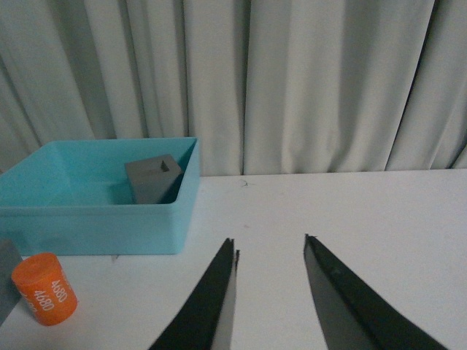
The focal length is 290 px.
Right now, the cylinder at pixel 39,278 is 33 cm from the gripper tips.
